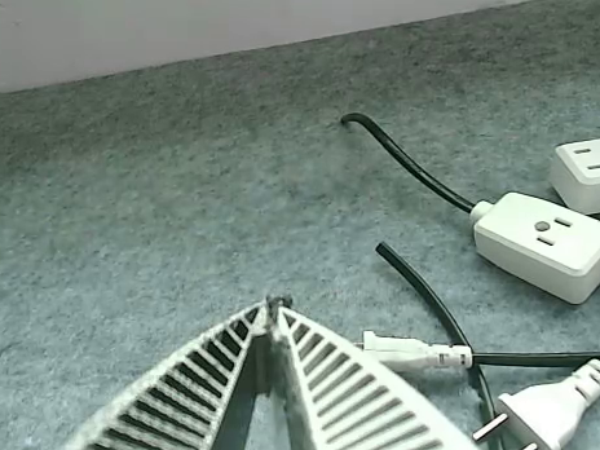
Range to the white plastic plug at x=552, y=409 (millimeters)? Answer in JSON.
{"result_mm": 189}
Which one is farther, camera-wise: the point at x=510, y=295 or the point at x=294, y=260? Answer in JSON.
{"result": "point at x=294, y=260"}
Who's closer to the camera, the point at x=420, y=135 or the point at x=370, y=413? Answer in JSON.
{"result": "point at x=370, y=413"}
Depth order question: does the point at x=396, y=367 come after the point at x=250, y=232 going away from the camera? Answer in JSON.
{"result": false}
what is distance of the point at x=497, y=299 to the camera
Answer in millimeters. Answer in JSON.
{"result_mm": 237}
